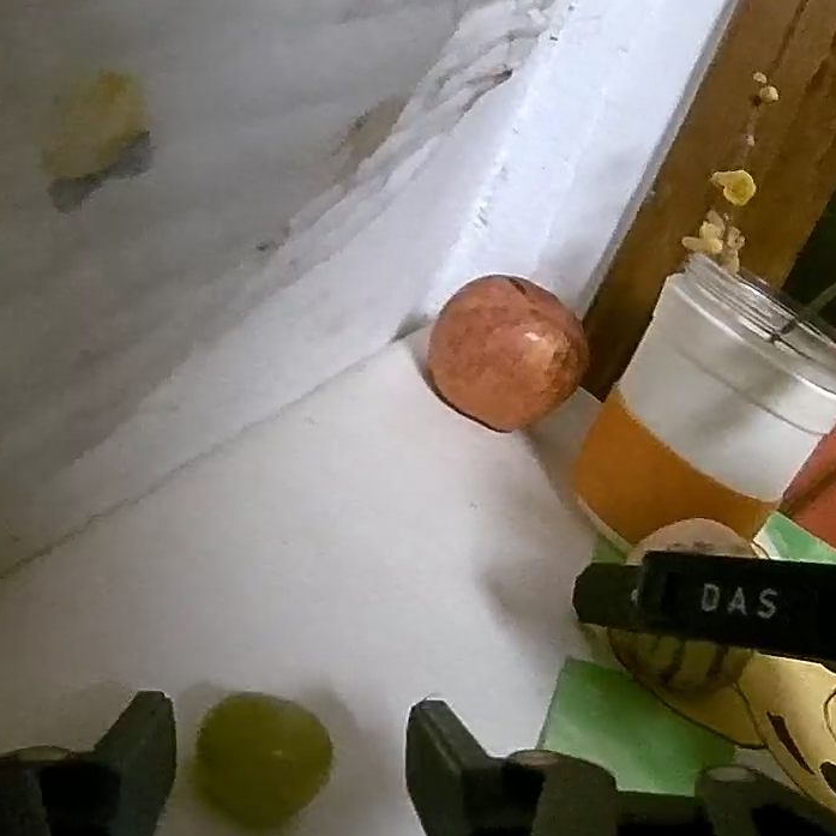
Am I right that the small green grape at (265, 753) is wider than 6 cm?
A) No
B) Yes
A
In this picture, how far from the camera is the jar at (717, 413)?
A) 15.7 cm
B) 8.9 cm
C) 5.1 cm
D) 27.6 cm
D
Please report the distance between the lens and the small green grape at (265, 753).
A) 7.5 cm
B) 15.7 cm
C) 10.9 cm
B
